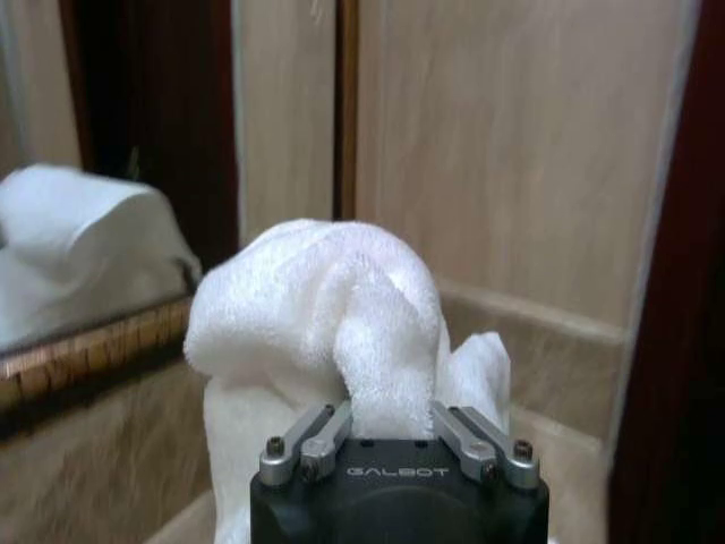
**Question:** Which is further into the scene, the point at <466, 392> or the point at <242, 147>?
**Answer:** the point at <242, 147>

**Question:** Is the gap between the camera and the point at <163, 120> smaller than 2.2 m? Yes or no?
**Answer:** yes

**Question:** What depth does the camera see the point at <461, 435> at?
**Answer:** 0.149 m

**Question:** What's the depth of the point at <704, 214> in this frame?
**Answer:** 0.399 m

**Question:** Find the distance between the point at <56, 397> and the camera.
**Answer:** 0.263 m

